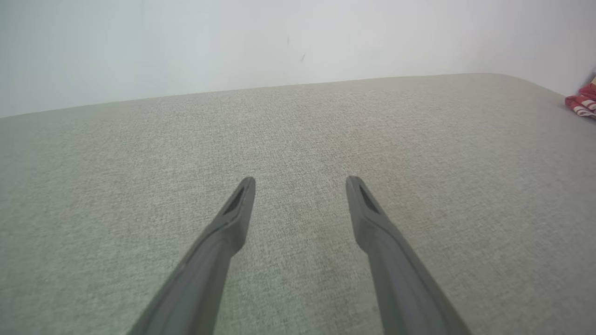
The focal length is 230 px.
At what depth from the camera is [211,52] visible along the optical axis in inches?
17.40

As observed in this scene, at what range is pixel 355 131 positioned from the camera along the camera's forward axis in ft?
0.742

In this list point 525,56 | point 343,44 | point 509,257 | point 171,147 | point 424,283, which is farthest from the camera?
point 525,56

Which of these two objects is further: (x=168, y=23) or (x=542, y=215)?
(x=168, y=23)

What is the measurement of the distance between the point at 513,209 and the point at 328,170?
0.144 metres

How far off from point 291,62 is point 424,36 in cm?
34.5

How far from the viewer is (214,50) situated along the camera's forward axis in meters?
0.441

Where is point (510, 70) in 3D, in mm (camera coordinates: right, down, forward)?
(676, -343, 692)

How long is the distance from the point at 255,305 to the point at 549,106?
1.537ft

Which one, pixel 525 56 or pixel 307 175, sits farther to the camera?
pixel 525 56

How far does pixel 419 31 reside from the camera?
537mm

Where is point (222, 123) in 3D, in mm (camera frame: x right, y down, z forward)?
(-79, -54, 231)

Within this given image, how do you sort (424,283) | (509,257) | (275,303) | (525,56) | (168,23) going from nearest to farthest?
(424,283) < (275,303) < (509,257) < (168,23) < (525,56)

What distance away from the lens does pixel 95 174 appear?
0.168 meters

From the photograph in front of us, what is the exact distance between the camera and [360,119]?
9.73 inches

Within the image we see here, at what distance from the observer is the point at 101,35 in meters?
0.371

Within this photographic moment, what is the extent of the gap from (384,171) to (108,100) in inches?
21.18

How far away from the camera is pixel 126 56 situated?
0.403 m

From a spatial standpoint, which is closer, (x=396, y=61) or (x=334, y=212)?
(x=334, y=212)

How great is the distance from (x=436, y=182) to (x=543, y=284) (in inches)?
3.51

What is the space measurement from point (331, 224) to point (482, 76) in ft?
1.540

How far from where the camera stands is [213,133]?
0.216 m

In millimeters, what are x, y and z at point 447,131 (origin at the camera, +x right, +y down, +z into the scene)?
(158, -48, 238)
